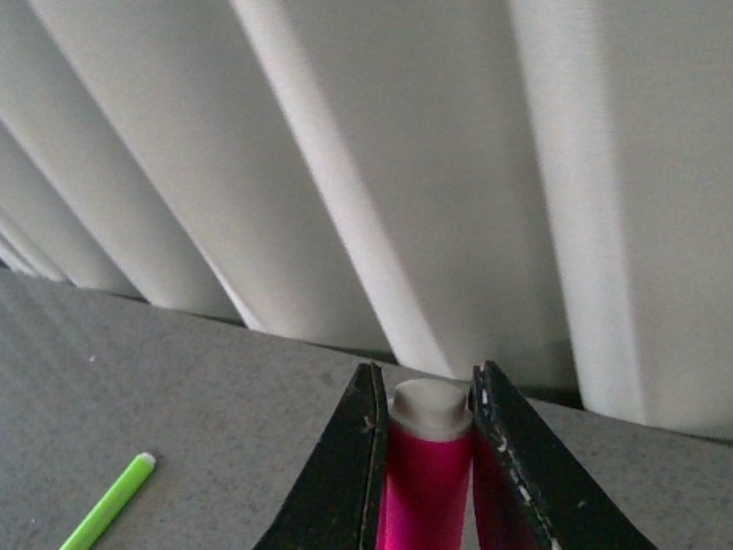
Give an estimate of the distance between pixel (x=393, y=483) and pixel (x=221, y=311). I need it in m.
roughly 0.524 m
Please give distance of pixel (x=388, y=189) from pixel (x=204, y=456). I need it in m.
roughly 0.254 m
What's the depth to pixel (x=388, y=189)? I need it in m.
roughly 0.341 m
How far away from the viewer does pixel (x=434, y=322) sit? I need it in m.
roughly 0.406 m
How far back from the lens is pixel (x=393, y=483)? I need it in m.
roughly 0.096 m
